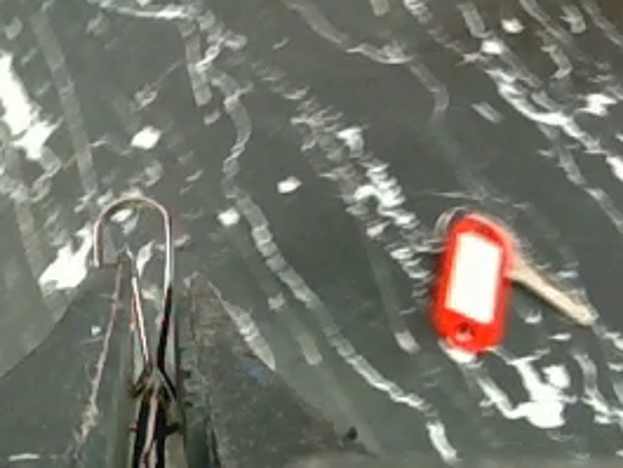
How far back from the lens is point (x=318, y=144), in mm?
Depth: 316 millimetres.
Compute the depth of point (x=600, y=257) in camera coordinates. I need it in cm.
Point (x=600, y=257) sits about 35 centimetres away.
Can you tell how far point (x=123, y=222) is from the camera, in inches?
10 inches from the camera.
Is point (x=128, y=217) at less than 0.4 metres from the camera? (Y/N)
Y
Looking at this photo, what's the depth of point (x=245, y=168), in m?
Looks like 0.30 metres.
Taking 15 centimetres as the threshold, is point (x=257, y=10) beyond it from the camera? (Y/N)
Y
